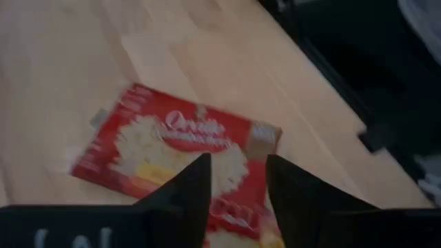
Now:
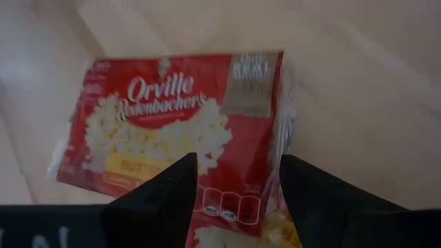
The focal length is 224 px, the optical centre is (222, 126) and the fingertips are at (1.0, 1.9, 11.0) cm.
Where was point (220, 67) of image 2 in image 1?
[244, 126]
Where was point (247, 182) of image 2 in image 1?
[257, 203]
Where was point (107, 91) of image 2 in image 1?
[146, 112]
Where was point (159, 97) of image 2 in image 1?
[194, 131]
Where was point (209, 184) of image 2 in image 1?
[231, 199]
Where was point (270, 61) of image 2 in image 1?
[276, 133]
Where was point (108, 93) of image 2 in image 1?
[147, 114]
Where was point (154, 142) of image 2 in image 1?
[185, 162]
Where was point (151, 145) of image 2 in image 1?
[182, 164]
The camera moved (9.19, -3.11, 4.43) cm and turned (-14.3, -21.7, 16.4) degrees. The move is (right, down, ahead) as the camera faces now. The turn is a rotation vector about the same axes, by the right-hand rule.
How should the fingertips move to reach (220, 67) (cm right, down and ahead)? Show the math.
Same point in image 1: (244, 126)
Lens distortion: small
Corrected for the turn = (244, 126) rotated by (14.3, 21.7, -16.4) degrees = (330, 45)
Shift in x = 330 - 220 = 110 px
Pixels from centre = 330 - 222 = 108 px
Depth = (focal length × move right - pixels from centre × move ahead) / shift = (224 × 9.19 - 108 × 4.43) / 110 = (2058.56 - 478.44) / 110 = 1580.12 / 110 = 14.4 cm
Right of the camera = (x - centre x) × depth / focal length = (220 - 222) × 14.4 / 224 = -0.1 cm
Down from the camera = (y - centre y) × depth / focal length = (67 - 126) × 14.4 / 224 = -3.8 cm
Offset = (right, down, depth) - fingertips = (-0.1, -3.8, 14.4) - (1.0, 1.9, 11.0) = (-1.1, -5.7, 3.4) cm
If I closed now, would that point be between the fingertips? no
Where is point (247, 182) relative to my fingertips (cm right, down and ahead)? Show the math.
Same point in image 1: (257, 203)
Lens distortion: small
Corrected for the turn = (257, 203) rotated by (14.3, 21.7, -16.4) degrees = (365, 124)
Shift in x = 365 - 247 = 118 px
Pixels from centre = 365 - 222 = 143 px
Depth = (focal length × move right - pixels from centre × move ahead) / shift = (224 × 9.19 - 143 × 4.43) / 118 = (2058.56 - 633.49) / 118 = 1425.07 / 118 = 12.1 cm
Right of the camera = (x - centre x) × depth / focal length = (247 - 222) × 12.1 / 224 = 1.4 cm
Down from the camera = (y - centre y) × depth / focal length = (182 - 126) × 12.1 / 224 = 3.0 cm
Offset = (right, down, depth) - fingertips = (1.4, 3.0, 12.1) - (1.0, 1.9, 11.0) = (0.4, 1.1, 1.1) cm
If I closed now, would that point be between the fingertips? maybe
